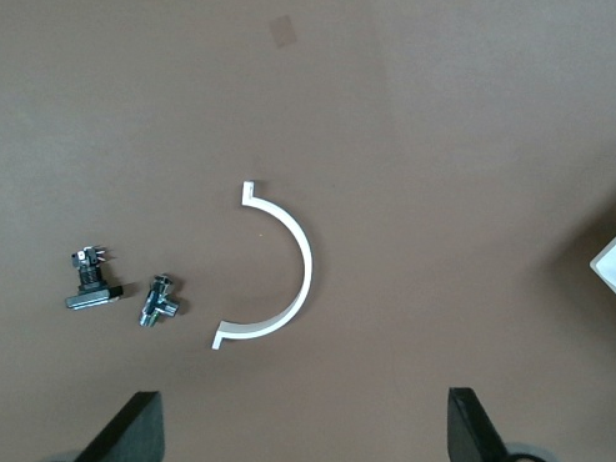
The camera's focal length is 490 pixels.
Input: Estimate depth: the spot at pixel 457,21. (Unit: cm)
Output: 51.0 centimeters
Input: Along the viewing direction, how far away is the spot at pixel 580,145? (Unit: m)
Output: 0.526 meters
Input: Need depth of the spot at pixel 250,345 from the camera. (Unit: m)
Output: 0.579 meters
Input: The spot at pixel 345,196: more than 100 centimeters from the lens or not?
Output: No
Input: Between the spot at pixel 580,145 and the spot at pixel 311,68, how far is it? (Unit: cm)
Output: 31.5 centimeters
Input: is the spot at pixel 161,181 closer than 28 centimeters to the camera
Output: No
